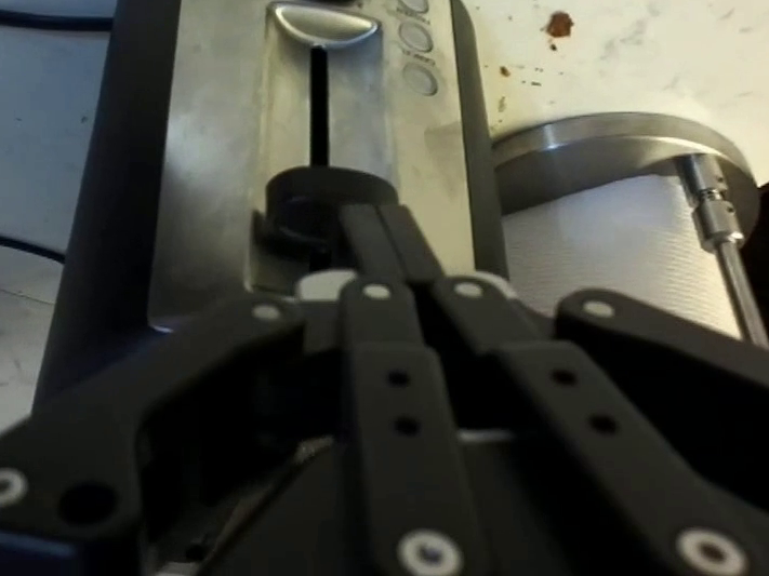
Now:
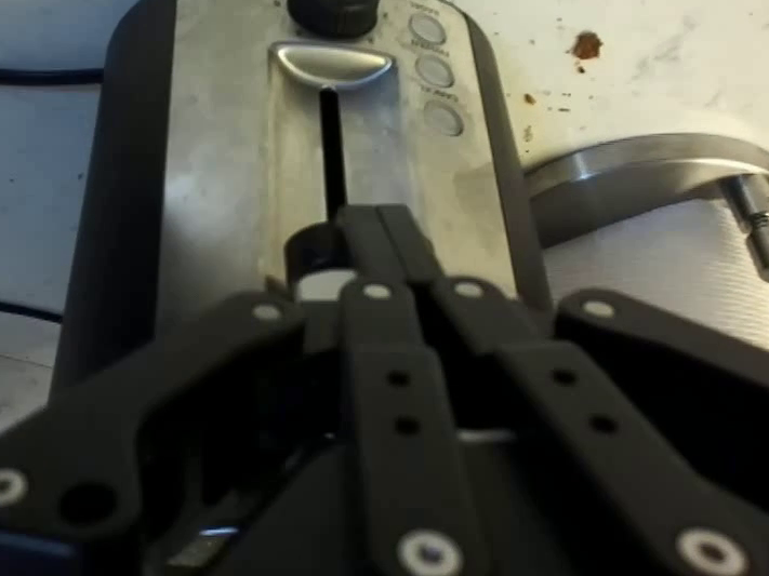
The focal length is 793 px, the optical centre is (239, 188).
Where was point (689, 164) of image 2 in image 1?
[646, 141]
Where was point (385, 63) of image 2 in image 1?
[371, 26]
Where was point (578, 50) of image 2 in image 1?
[551, 28]
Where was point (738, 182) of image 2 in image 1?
[690, 160]
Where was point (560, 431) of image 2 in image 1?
on the gripper
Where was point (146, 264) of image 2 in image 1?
[147, 189]
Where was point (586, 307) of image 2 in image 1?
on the gripper
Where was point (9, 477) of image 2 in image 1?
on the gripper
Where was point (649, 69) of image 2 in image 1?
[615, 50]
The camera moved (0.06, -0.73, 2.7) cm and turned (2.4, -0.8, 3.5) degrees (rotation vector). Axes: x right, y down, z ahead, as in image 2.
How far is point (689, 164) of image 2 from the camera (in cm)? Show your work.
Same point in image 1: (646, 141)
Lens distortion: small
Without the rotation = (646, 141) rotated by (-2.4, 0.8, -3.5) degrees = (656, 149)
Shift in x = 656 - 689 = -33 px
Pixels from centre = 656 - 239 = 417 px
Depth = (focal length * move right - pixels from centre * move ahead) / shift = (793 * 0.06 - 417 * 2.7) / (-33) = (47.58 - 1125.9) / (-33) = -1078.32 / (-33) = 32.7 cm
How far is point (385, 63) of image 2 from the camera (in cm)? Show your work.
Same point in image 1: (371, 26)
Lens distortion: small
Without the rotation = (371, 26) rotated by (-2.4, 0.8, -3.5) degrees = (372, 52)
Shift in x = 372 - 385 = -13 px
Pixels from centre = 372 - 239 = 133 px
Depth = (focal length * move right - pixels from centre * move ahead) / shift = (793 * 0.06 - 133 * 2.7) / (-13) = (47.58 - 359.1) / (-13) = -311.52 / (-13) = 24.0 cm
